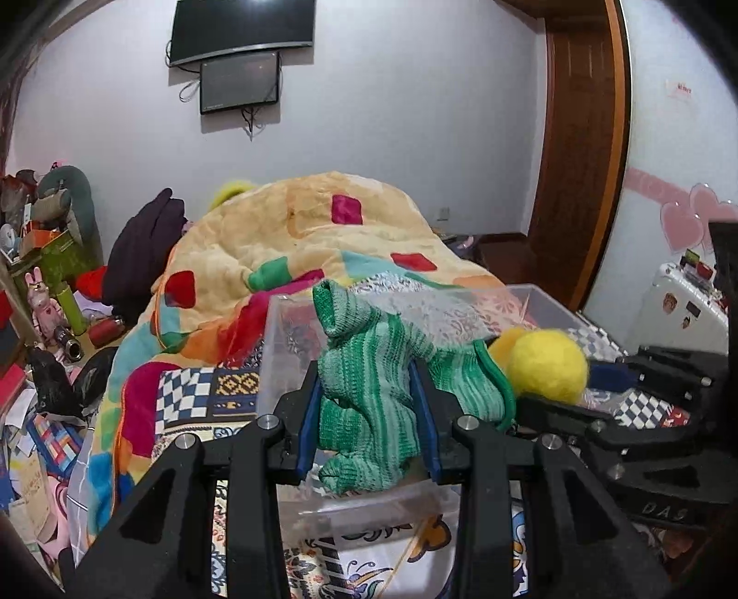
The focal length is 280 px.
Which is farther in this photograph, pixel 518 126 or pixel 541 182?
pixel 541 182

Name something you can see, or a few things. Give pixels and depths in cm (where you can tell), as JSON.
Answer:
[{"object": "clear plastic bin", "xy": [295, 331]}, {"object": "ball", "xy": [547, 364], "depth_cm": 11.4}, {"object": "green knitted sock", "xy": [369, 392], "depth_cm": 9.4}, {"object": "white case", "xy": [678, 308]}, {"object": "heaped patchwork blanket", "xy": [300, 239], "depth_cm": 62.8}]

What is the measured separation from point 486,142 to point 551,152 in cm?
57.8

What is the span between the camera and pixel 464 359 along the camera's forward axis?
0.445 ft

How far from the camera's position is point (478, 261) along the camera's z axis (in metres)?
1.588

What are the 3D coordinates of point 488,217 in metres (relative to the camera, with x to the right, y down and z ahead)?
(0.903, -0.610, 1.959)

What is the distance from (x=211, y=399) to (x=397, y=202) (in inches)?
29.16

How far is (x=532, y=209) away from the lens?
1971 millimetres

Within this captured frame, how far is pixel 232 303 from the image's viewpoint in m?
0.540

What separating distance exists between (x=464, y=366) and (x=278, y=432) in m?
0.097

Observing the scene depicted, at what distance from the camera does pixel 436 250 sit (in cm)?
69.8

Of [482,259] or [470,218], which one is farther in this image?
[470,218]

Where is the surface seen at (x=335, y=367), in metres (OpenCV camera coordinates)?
(-0.012, 0.024, 0.098)

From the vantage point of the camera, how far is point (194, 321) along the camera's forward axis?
0.489m

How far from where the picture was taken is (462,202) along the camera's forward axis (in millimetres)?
1819

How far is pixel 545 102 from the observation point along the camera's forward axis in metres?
1.473

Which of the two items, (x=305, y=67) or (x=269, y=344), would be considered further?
(x=305, y=67)

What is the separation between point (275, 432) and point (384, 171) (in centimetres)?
164.8
